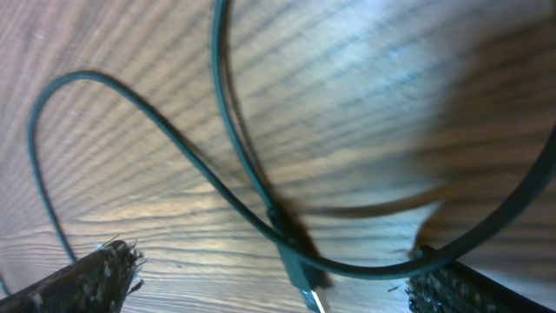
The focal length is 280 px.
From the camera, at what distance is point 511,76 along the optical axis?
0.234 ft

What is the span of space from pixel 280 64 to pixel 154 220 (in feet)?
0.41

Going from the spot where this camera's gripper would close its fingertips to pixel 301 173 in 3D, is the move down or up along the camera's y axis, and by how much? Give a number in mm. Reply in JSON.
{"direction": "up", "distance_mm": 28}

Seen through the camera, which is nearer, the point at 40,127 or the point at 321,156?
the point at 321,156

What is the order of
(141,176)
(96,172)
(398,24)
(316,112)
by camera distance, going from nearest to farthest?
(398,24) < (316,112) < (141,176) < (96,172)

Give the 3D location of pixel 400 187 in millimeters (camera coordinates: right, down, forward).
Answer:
(42, 11, 94)

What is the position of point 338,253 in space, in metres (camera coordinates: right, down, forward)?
(0.026, 0.040, 0.115)

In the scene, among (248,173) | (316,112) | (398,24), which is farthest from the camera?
(248,173)

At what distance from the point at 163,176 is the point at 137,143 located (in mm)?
23

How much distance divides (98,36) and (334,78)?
12.2 centimetres

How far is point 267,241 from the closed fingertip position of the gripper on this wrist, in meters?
0.04

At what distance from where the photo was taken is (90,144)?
17.6 cm

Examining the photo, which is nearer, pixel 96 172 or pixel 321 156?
pixel 321 156

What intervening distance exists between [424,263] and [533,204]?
34 millimetres

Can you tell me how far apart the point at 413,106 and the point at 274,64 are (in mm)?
48

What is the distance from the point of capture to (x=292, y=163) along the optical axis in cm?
11.1

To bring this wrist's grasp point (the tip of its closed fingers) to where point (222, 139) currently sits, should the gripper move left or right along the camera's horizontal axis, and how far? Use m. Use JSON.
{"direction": "left", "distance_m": 0.023}

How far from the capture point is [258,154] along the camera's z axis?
117mm

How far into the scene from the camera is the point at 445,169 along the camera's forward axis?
8.6 centimetres

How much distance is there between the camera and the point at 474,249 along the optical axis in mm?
90

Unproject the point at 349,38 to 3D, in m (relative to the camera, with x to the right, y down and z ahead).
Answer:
(0.023, -0.036, 0.086)

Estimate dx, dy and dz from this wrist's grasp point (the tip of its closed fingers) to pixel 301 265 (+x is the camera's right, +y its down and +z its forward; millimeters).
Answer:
(11, 13, 26)

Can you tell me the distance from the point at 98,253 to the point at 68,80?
0.423ft

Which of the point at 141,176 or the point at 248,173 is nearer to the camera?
the point at 248,173

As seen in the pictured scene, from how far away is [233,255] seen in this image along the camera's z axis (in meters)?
0.15

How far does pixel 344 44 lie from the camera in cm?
8.8

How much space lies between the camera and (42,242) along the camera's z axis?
0.920 feet
